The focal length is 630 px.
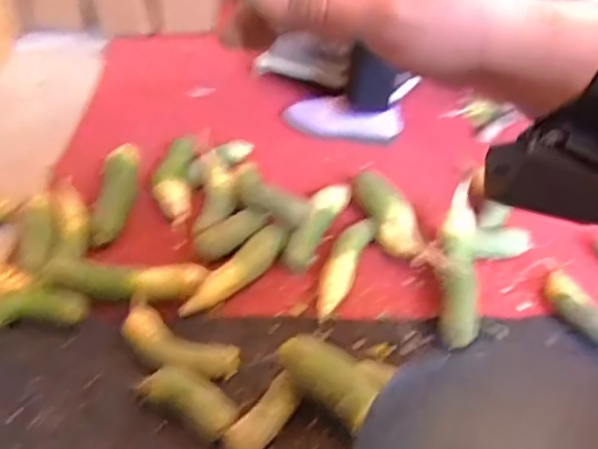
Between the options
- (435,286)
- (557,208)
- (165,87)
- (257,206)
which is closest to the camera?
(557,208)

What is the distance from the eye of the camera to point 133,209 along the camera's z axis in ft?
3.921

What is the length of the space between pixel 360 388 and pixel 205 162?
0.569 metres

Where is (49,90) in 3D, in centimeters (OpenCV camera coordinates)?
(-65.3, -35.0, 164.4)

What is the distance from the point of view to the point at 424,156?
4.249 feet

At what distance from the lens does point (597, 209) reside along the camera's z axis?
0.318 metres

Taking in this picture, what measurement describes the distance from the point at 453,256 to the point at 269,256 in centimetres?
28.5

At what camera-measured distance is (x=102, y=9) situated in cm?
179.5

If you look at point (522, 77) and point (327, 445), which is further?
point (327, 445)

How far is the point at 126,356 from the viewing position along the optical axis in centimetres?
88.3

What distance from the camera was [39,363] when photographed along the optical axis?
0.867 m

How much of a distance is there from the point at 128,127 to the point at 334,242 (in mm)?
813

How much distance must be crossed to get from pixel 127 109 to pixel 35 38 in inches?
11.45

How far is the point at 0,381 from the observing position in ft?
2.831

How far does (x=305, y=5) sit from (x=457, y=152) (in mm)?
1026

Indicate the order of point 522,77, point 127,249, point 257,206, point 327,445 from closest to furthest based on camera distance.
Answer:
point 522,77
point 327,445
point 257,206
point 127,249

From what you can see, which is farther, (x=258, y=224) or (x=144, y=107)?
(x=144, y=107)

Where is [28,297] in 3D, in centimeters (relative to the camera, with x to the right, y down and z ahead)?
(-38.7, 10.4, 89.8)

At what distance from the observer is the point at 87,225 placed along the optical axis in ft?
3.411

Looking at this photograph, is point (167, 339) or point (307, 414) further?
point (167, 339)

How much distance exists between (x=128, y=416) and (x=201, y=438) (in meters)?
0.120

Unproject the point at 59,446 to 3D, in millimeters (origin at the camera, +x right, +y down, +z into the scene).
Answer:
(-288, 268, 758)

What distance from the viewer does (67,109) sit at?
1.663 meters
